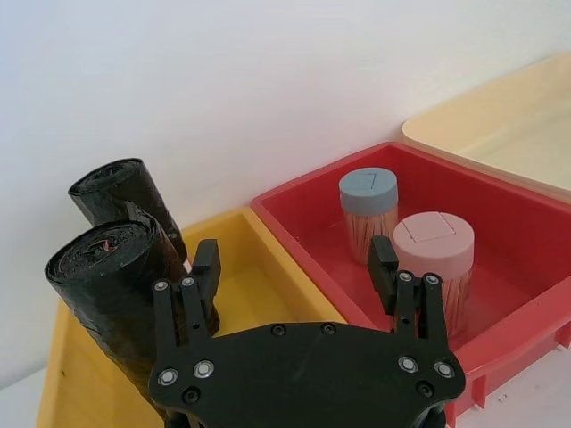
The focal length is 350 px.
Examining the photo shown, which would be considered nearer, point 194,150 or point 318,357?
point 318,357

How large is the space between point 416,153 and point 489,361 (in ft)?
0.82

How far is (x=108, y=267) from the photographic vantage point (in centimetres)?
14.0

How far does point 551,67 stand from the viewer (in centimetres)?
51.4

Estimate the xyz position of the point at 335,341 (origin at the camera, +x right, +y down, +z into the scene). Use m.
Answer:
(0.016, 0.041, 0.114)

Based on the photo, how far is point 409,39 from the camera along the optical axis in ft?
1.30

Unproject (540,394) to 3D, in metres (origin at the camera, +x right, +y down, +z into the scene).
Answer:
(0.166, 0.116, 0.226)

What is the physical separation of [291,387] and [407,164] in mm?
336

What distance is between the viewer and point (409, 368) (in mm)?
105

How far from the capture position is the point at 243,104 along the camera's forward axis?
325mm

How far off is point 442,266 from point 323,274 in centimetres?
8.2

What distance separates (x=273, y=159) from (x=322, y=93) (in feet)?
0.28

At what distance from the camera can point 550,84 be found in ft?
1.73

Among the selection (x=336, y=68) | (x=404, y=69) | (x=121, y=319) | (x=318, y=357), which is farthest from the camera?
(x=404, y=69)

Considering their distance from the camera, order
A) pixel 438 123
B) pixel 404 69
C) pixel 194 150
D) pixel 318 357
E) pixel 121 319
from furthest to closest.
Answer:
pixel 438 123 > pixel 404 69 > pixel 194 150 > pixel 121 319 > pixel 318 357

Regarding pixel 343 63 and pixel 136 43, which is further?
pixel 343 63

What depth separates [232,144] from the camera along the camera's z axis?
0.33 meters

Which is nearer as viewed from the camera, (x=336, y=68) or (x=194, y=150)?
(x=194, y=150)

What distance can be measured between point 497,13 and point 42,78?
51.0 centimetres

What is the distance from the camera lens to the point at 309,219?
397 millimetres

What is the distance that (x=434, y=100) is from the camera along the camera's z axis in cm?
44.9

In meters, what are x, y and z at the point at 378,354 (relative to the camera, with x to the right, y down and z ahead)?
(0.029, 0.043, 0.109)

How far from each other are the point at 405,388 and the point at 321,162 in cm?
31.2
